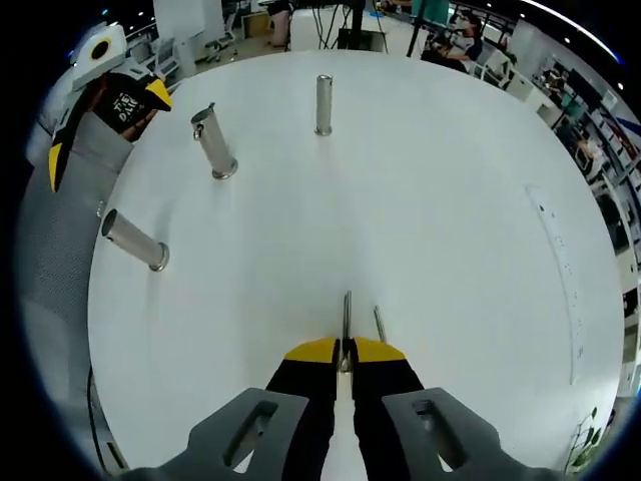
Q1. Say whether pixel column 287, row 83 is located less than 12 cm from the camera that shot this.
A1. No

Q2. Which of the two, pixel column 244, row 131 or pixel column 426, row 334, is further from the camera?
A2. pixel column 244, row 131

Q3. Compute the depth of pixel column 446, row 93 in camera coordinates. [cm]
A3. 27.4

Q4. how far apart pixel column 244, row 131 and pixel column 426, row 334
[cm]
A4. 25.1

